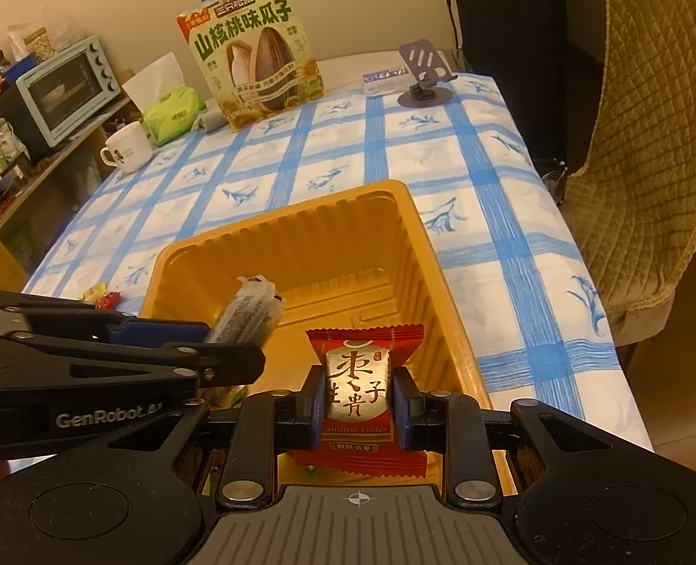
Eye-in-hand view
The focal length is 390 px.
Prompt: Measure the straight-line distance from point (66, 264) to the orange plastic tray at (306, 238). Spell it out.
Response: Four hundred sixty-eight millimetres.

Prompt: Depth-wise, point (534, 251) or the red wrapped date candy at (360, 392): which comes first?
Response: The red wrapped date candy at (360, 392).

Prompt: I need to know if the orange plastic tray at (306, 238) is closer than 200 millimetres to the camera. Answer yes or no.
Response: No.

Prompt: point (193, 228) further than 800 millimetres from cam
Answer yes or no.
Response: No.

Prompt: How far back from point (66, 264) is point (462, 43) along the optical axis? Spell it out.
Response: Three hundred twenty-seven millimetres.

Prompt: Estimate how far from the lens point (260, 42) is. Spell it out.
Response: Five hundred sixty-nine millimetres.

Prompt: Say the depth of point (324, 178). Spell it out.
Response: Four hundred fifty-eight millimetres.

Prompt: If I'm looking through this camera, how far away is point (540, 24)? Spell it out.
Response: Seven hundred fifty-five millimetres.

